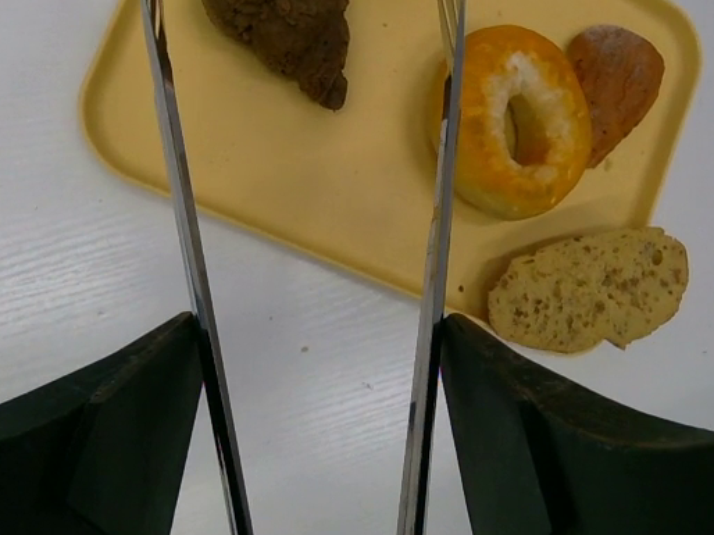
Prompt: which is deeper pixel column 381, row 82 or pixel column 675, row 107
Answer in JSON.
Response: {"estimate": "pixel column 675, row 107"}

Prompt: Need depth of pixel column 210, row 70 from the camera. I need it in inches. Round it. Answer in JSON.
Response: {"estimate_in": 10}

Prompt: Say the depth of pixel column 361, row 257. I need it in inches. Round it. Answer in JSON.
Response: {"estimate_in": 11}

Prompt: Farther one, pixel column 353, row 363 or pixel column 135, row 18? Answer in JSON.
Response: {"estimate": "pixel column 353, row 363"}

Prompt: From this vantage point, how far off is pixel column 303, row 432? I need it in inches. Round it. Answer in JSON.
Response: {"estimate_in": 11}

